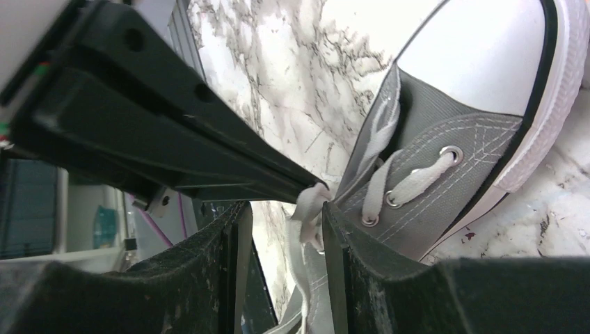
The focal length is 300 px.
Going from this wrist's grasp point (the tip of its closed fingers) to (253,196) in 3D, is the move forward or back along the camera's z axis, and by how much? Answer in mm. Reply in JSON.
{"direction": "forward", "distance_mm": 19}

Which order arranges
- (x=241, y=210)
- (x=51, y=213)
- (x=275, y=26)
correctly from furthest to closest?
(x=51, y=213), (x=275, y=26), (x=241, y=210)

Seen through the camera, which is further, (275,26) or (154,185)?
(275,26)

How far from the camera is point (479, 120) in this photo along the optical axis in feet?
0.405

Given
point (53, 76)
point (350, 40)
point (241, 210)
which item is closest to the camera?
point (53, 76)

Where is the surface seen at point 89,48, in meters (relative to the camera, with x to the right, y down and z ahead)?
(-0.070, -0.041, 0.101)

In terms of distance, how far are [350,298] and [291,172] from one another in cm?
8.4

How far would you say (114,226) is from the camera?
210.9 centimetres

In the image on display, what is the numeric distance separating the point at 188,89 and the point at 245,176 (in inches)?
1.76

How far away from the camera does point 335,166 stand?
244 millimetres

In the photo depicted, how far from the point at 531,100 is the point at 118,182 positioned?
179 mm

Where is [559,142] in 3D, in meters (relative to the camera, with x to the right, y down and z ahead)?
(0.121, -0.012, 0.137)

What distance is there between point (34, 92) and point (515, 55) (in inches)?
6.76

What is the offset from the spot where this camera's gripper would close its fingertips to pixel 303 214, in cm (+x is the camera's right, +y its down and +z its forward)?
(0.9, 0.4, 0.2)

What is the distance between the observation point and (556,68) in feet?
0.367

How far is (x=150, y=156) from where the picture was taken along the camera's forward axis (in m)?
0.118

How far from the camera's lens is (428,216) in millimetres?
140

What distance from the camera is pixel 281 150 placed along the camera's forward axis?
30.0cm

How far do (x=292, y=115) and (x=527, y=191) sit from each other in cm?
19.4

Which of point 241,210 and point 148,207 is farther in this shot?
point 148,207

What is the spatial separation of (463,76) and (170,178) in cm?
14.5

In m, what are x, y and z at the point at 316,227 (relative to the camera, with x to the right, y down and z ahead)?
(0.011, 0.031, 0.160)

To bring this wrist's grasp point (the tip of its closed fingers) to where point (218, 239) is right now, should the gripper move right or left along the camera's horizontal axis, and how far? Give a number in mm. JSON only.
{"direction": "left", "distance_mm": 19}

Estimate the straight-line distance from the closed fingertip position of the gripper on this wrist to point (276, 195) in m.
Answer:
0.012

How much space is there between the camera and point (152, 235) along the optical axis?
65.3 centimetres

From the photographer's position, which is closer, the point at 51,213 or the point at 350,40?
the point at 350,40

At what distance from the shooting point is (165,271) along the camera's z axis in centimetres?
6.6
